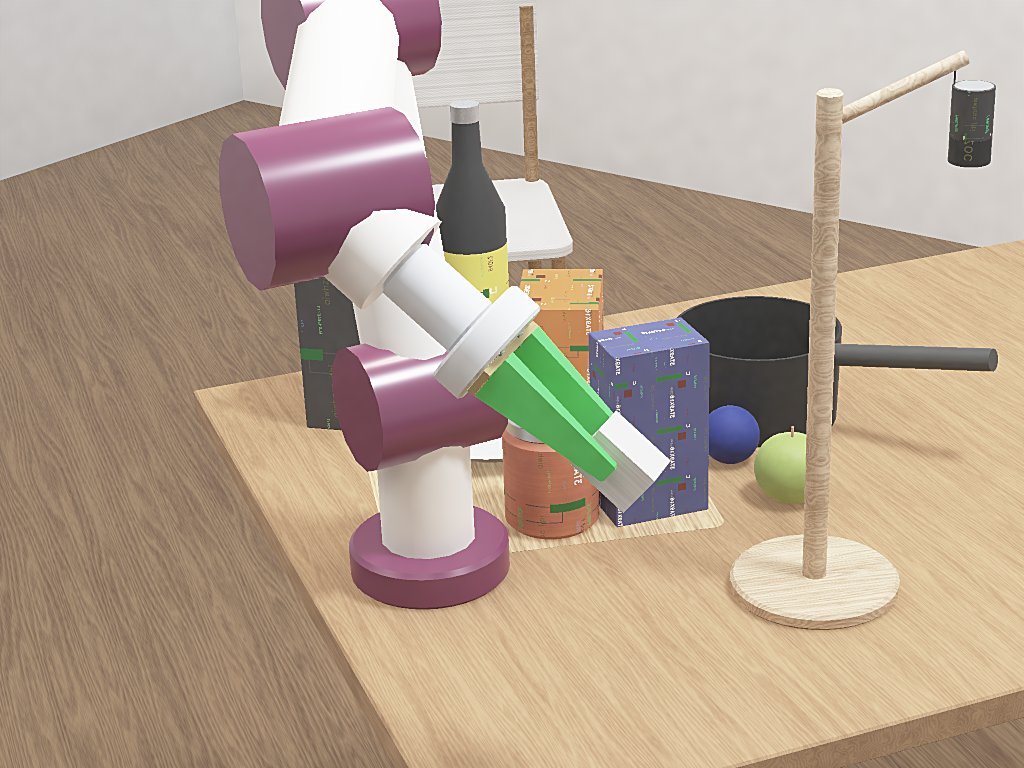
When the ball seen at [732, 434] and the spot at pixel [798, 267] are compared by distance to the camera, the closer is the ball seen at [732, 434].
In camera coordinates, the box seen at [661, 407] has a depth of 170 centimeters.
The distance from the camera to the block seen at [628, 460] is 128 centimeters.
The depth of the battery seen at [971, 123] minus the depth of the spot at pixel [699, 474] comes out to -29 centimeters.
